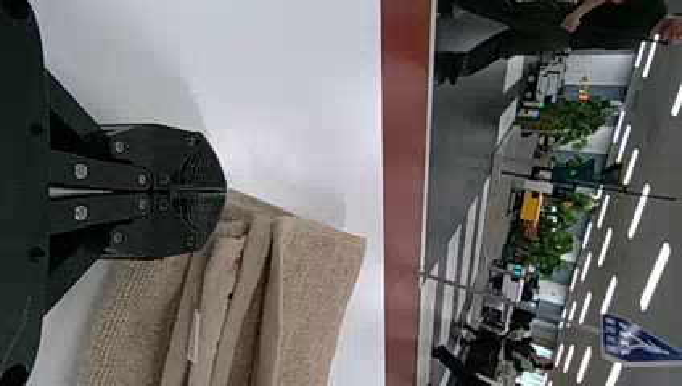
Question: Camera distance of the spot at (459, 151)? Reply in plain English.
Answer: The camera depth at the spot at (459, 151) is 4.20 m.

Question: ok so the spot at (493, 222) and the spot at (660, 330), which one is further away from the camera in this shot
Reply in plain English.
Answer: Of the spot at (493, 222) and the spot at (660, 330), the one with the larger depth is the spot at (493, 222).

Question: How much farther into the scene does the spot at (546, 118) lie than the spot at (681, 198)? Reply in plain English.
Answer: How much farther the spot at (546, 118) is than the spot at (681, 198) from the camera: 2.73 m.

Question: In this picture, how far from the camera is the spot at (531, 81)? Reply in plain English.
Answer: The spot at (531, 81) lies at roughly 8.35 m from the camera.

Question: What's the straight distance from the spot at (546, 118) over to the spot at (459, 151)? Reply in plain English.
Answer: The vector from the spot at (546, 118) to the spot at (459, 151) has a length of 5.18 m.

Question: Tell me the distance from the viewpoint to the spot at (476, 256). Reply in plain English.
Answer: From the lens, the spot at (476, 256) is about 6.49 m away.

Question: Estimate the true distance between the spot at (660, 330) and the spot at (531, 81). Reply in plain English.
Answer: The 3D distance between the spot at (660, 330) and the spot at (531, 81) comes to 5.78 m.

